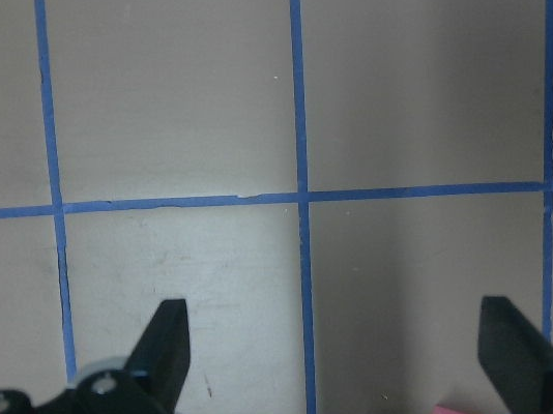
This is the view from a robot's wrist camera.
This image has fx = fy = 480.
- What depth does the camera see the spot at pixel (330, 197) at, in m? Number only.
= 0.462
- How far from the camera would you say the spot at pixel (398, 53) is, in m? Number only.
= 0.448
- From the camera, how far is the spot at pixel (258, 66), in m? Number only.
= 0.453
